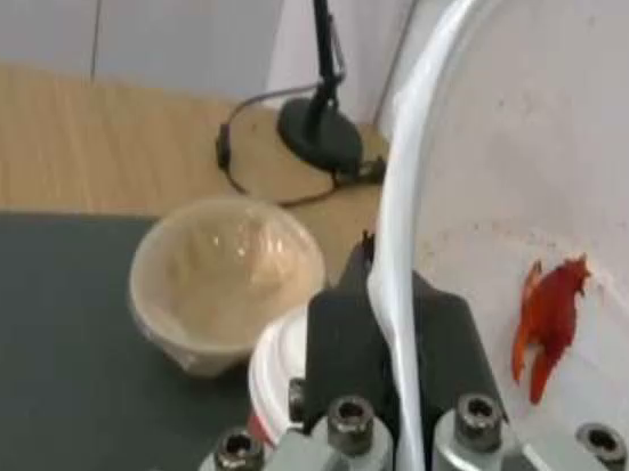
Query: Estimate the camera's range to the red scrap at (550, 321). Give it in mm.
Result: 180 mm.
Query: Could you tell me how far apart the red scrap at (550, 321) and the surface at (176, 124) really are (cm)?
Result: 67.2 cm.
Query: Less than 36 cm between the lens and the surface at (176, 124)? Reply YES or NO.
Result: NO.
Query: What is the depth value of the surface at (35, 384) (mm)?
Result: 454 mm.
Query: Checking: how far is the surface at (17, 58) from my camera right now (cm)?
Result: 115.0 cm.
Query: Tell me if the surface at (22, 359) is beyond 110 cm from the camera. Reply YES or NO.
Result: NO.
